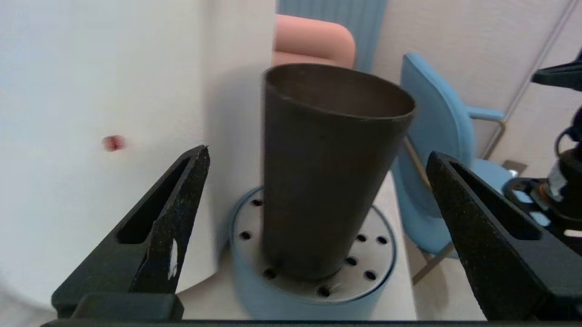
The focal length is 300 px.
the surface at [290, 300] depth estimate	19 centimetres.
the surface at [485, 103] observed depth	113 centimetres.
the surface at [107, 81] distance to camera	14 centimetres.
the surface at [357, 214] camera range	17 centimetres.
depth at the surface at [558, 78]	33 centimetres.
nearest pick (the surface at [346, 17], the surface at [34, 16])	The surface at [34, 16].
